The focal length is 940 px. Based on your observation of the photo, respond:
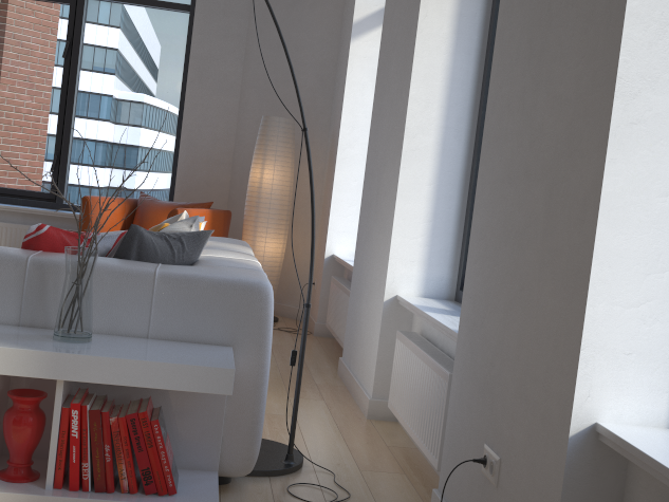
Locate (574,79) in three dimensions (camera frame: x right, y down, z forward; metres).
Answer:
(0.60, -0.43, 2.35)

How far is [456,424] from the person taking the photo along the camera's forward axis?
3043 millimetres

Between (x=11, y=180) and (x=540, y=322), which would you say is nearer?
(x=540, y=322)

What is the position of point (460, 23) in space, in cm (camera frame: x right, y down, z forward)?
(59, -106, 437)

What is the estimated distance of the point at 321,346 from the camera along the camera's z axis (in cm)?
634

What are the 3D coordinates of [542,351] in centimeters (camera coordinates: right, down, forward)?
(52, 25, 237)

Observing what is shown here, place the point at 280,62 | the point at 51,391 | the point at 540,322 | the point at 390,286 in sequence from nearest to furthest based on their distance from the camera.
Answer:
the point at 540,322 < the point at 51,391 < the point at 390,286 < the point at 280,62

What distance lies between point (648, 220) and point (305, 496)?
1.65 metres

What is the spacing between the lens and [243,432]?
3.14m

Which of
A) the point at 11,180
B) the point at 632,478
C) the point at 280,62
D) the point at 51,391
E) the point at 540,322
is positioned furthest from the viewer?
the point at 11,180

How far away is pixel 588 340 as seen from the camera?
2.14m

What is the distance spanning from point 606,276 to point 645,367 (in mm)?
232

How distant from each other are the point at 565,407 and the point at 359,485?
1407mm

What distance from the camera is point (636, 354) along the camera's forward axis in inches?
84.9

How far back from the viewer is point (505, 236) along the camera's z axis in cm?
275

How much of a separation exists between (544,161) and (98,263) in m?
1.49

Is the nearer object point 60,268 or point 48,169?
point 60,268

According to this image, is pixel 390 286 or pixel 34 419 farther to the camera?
pixel 390 286

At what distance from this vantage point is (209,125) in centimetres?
784

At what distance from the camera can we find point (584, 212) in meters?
2.19

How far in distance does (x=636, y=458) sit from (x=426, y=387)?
1691 millimetres

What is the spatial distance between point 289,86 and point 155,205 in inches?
57.1

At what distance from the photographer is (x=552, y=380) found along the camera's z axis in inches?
89.9
